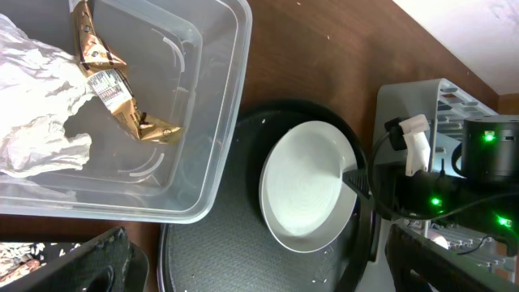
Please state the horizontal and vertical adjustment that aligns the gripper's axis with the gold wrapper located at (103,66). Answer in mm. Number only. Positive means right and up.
-129, +37
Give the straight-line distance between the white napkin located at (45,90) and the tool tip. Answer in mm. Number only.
212
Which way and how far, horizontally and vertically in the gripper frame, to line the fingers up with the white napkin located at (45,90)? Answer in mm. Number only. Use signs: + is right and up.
-166, +22
